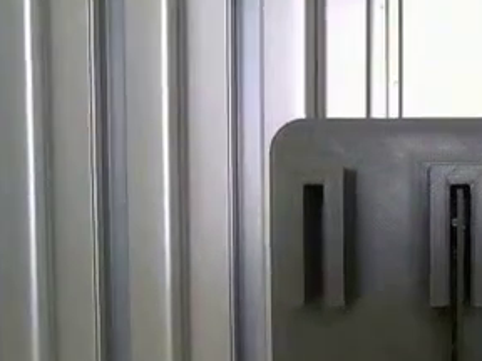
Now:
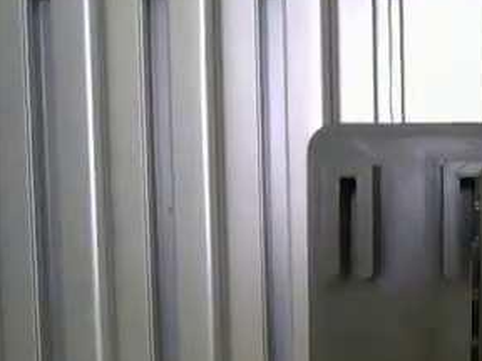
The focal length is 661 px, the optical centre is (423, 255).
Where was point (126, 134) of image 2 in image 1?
[73, 117]
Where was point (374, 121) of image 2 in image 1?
[363, 110]
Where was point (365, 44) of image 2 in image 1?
[356, 19]
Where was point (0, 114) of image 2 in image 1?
out of view
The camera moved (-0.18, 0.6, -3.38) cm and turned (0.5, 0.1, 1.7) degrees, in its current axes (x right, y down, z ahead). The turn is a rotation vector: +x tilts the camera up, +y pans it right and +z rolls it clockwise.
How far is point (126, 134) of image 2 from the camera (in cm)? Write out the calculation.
Match in image 1: (73, 117)
Lens distortion: too large to triangulate
Depth by eye ≈ 22.7 cm
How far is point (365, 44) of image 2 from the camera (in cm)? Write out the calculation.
Match in image 1: (356, 19)
Lens distortion: small
Corrected for the turn = (356, 19) rotated by (-0.5, -0.1, -1.7) degrees = (348, 28)
Disparity in x = 348 - 365 = -17 px
Pixels from centre = 348 - 423 = -75 px
Depth = (focal length · move right - pixels from centre · move ahead) / disparity = (661 · (-0.18) - (-75) · (-3.38)) / (-17) = (-118.98 - 253.5) / (-17) = -372.48 / (-17) = 21.9 cm
